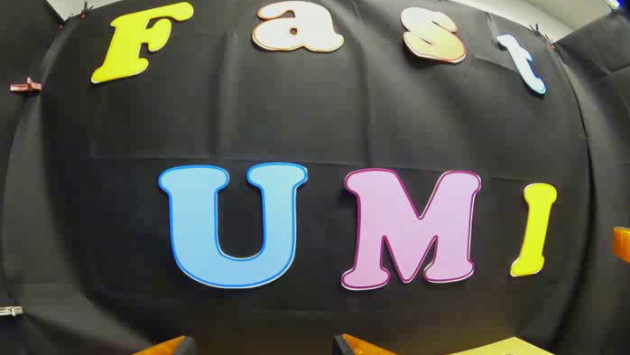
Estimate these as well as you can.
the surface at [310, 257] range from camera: 62 centimetres
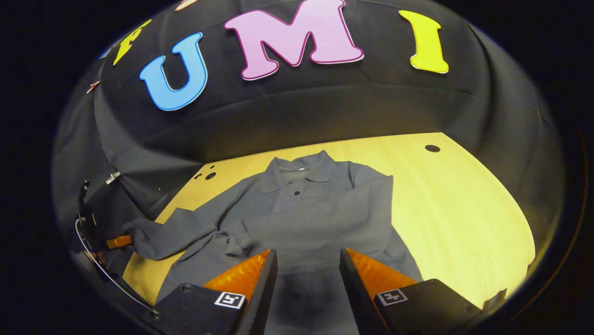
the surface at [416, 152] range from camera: 44 centimetres
